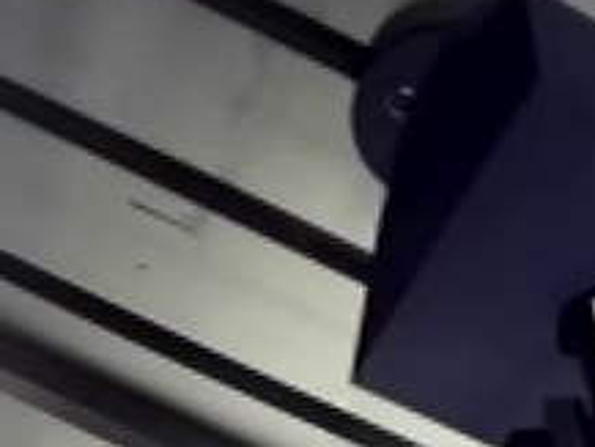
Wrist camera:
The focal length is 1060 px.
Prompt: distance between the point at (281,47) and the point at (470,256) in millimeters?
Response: Around 86 millimetres.

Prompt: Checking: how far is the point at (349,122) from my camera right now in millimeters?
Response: I'd say 260 millimetres.

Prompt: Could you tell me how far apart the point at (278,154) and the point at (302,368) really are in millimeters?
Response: Around 65 millimetres.

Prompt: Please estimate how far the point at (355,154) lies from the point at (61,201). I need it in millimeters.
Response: Roughly 82 millimetres in a straight line.

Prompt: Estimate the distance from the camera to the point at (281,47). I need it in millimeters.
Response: 254 millimetres.

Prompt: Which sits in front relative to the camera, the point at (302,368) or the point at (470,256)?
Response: The point at (470,256) is in front.

